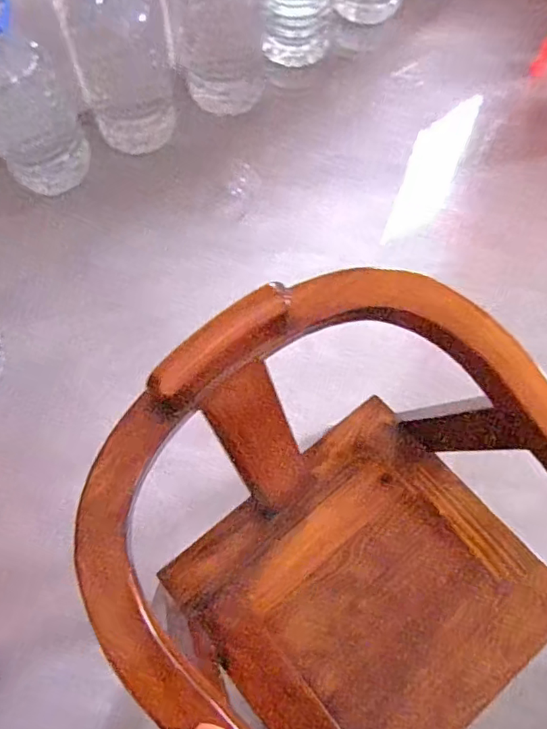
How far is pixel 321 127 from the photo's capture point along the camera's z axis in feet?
6.52

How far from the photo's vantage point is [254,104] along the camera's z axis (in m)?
1.86

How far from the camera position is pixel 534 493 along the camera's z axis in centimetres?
138.2

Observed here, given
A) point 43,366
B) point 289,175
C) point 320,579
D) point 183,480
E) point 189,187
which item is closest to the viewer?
point 320,579

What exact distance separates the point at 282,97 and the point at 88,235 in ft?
2.75

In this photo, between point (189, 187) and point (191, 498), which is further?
point (189, 187)

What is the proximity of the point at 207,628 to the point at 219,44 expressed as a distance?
5.619ft

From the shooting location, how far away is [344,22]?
1.79 metres

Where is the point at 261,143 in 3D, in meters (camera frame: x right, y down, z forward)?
(-0.047, -0.768, 1.942)

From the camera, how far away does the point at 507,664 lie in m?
0.74

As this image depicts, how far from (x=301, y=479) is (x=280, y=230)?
143.1cm

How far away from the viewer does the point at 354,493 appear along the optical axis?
0.85m

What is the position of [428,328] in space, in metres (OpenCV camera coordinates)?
(0.179, -0.038, 0.626)

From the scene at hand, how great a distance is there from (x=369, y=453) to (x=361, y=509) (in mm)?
93

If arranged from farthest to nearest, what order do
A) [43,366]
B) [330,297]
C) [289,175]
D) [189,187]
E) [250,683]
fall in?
[289,175], [189,187], [43,366], [250,683], [330,297]

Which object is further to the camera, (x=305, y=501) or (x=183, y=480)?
(x=183, y=480)

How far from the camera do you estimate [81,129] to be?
61.36 inches

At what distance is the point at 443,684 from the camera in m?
0.73

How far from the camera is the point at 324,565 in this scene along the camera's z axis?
0.80 m

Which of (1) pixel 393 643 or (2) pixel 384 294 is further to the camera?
(1) pixel 393 643

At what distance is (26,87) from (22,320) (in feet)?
1.94

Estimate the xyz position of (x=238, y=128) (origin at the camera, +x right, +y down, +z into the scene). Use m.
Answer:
(-0.124, -0.796, 1.883)

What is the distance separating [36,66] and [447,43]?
1427 mm
